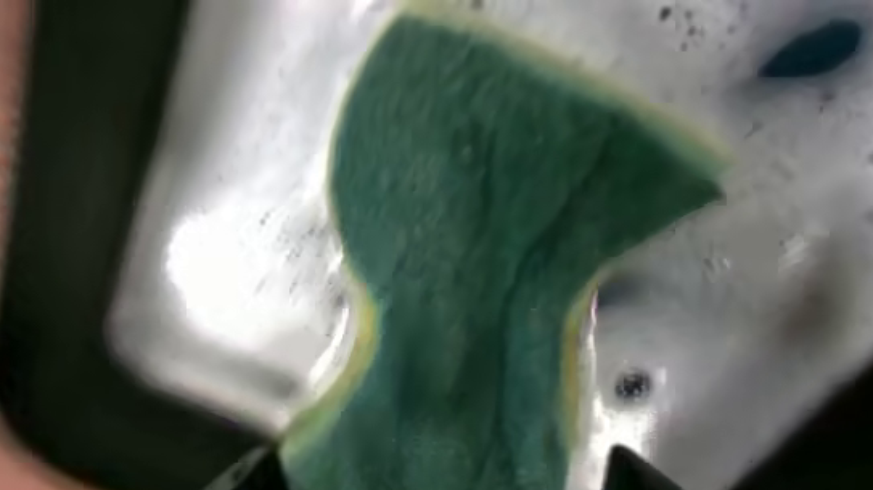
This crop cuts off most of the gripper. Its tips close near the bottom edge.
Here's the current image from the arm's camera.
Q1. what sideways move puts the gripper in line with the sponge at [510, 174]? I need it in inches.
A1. About 0.6 inches right.

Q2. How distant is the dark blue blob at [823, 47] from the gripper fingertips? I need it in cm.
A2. roughly 11.3 centimetres

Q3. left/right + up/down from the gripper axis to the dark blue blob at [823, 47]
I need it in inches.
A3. It's 3.0 inches right and 2.8 inches up.

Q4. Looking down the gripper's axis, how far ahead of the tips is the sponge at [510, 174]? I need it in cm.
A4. Looks like 3.8 centimetres.

